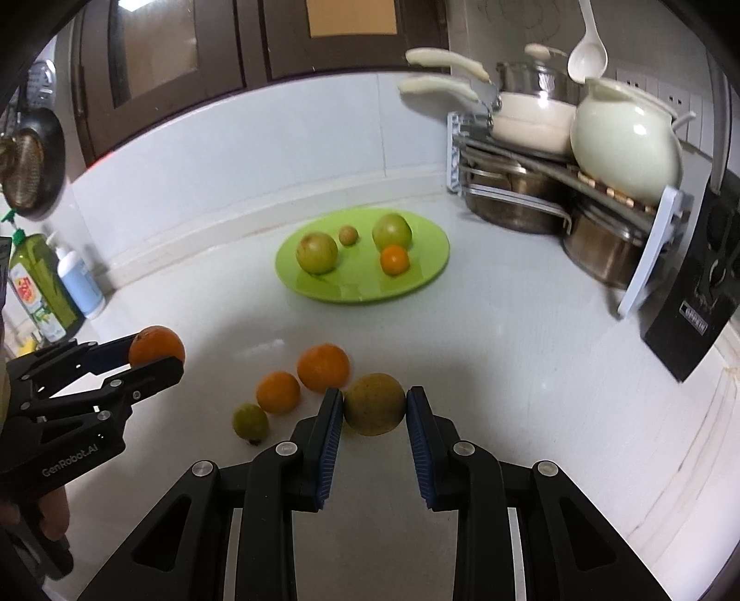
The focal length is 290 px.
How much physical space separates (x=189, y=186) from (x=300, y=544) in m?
0.500

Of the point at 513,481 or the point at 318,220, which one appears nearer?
the point at 513,481

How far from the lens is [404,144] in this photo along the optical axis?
17.37 inches

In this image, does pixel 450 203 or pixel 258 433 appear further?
pixel 450 203

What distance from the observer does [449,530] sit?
0.450 ft

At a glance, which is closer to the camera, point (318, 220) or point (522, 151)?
point (522, 151)

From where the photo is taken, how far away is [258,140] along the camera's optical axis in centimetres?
36.0

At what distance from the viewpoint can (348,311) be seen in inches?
11.33

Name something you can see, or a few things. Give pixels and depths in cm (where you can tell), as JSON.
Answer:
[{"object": "white pot", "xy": [624, 138]}, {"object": "yellow-brown round fruit", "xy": [374, 405], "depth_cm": 11.1}, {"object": "small brown fruit", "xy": [347, 236], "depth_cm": 36.0}, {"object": "pot rack", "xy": [545, 167], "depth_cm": 27.1}, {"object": "green citrus", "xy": [249, 421], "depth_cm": 18.0}]

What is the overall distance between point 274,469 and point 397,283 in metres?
0.247

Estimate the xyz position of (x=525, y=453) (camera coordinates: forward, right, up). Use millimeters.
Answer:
(167, 108, -98)

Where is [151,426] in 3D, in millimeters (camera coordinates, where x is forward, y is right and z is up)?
(196, -214, -104)

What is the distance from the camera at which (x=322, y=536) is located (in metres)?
0.139

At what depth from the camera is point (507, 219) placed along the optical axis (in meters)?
0.384

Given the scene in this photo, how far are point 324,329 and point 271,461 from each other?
207mm

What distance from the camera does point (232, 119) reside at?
1.049 ft

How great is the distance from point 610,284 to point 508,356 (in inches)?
8.72

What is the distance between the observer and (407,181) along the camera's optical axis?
0.478 meters
